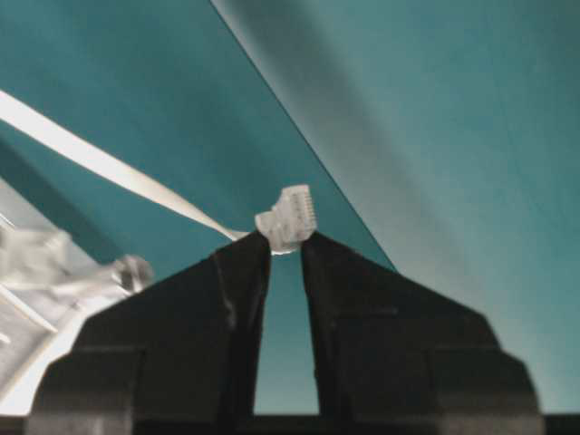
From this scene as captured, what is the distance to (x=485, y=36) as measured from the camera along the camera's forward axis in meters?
0.279

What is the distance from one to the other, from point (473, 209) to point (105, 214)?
21.3 cm

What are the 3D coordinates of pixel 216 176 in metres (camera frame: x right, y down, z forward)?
(-0.035, -0.025, 0.297)

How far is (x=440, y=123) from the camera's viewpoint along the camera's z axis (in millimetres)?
317

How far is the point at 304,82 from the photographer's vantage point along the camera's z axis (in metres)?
0.322

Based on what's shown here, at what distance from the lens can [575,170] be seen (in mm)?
317

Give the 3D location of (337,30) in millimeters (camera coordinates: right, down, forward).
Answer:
(26, -99, 297)

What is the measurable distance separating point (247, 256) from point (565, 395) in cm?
41.7

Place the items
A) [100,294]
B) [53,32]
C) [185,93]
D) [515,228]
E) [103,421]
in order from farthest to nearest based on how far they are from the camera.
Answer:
[515,228] > [185,93] > [53,32] > [100,294] > [103,421]

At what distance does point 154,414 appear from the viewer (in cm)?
7.0

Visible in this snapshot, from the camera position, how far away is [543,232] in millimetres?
350

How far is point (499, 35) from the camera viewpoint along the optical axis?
0.278 m

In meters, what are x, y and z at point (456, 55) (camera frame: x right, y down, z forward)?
(0.083, -0.084, 0.289)

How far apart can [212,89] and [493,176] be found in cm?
16.3

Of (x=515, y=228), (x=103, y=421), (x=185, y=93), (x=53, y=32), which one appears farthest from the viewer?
(x=515, y=228)

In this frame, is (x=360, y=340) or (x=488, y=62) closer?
(x=360, y=340)

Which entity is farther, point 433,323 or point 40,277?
point 40,277

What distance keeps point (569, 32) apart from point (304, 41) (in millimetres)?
126

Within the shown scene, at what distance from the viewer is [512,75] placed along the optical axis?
11.38 inches

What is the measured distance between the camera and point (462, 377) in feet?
0.248

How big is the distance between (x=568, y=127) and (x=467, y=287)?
0.446 feet

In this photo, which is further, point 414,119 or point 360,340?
point 414,119

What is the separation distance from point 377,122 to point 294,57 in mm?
58
